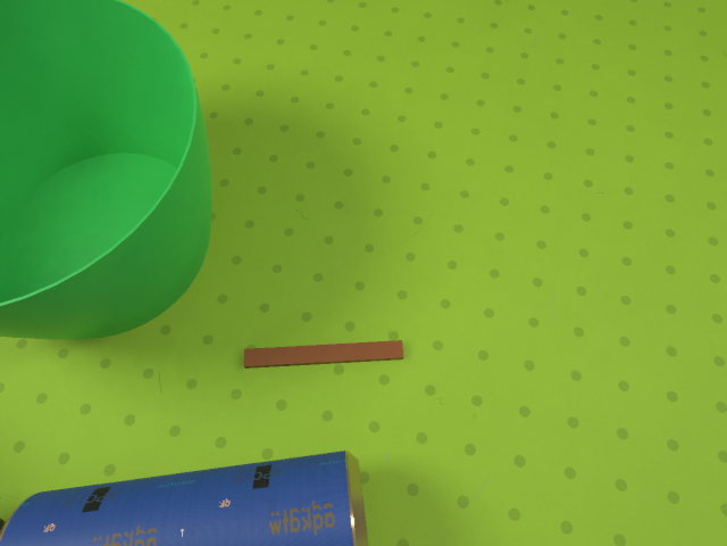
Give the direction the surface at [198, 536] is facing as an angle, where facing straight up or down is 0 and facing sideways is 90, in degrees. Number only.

6

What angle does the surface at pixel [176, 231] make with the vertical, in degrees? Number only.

9

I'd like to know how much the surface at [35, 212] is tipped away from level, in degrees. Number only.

0

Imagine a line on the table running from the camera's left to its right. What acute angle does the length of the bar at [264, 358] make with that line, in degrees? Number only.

3

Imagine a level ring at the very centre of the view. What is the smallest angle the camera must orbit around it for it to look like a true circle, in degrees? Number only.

24

